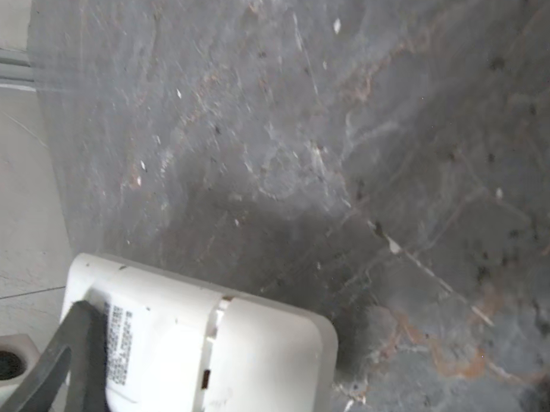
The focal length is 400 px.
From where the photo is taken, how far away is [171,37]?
0.23 m

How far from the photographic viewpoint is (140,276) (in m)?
0.16

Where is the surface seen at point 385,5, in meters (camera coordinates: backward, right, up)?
(-0.117, 0.033, 0.054)

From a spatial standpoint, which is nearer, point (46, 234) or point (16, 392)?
point (16, 392)

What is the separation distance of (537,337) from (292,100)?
11.2 centimetres

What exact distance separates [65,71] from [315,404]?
41.0 centimetres

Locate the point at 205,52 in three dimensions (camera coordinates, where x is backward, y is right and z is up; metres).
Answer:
(-0.206, -0.030, 0.067)

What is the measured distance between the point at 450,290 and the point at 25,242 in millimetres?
591

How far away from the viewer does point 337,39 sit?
13.4cm

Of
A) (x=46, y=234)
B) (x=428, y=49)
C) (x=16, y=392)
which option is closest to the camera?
(x=428, y=49)

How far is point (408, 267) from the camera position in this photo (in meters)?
0.12

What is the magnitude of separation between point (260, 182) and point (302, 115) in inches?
1.49

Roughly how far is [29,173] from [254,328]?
580 millimetres

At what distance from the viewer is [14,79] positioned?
2.064 feet

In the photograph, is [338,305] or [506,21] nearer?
[506,21]

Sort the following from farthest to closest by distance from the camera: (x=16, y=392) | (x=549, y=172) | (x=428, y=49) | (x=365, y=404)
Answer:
(x=16, y=392), (x=365, y=404), (x=428, y=49), (x=549, y=172)

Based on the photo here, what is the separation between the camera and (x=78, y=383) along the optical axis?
6.12 inches

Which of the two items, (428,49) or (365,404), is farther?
(365,404)

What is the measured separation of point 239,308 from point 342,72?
7.9cm

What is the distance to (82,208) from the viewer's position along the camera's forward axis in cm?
43.9

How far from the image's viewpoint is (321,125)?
0.469ft

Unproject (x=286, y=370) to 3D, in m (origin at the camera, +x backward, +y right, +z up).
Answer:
(-0.113, 0.004, -0.045)

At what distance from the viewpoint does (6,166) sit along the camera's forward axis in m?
0.60
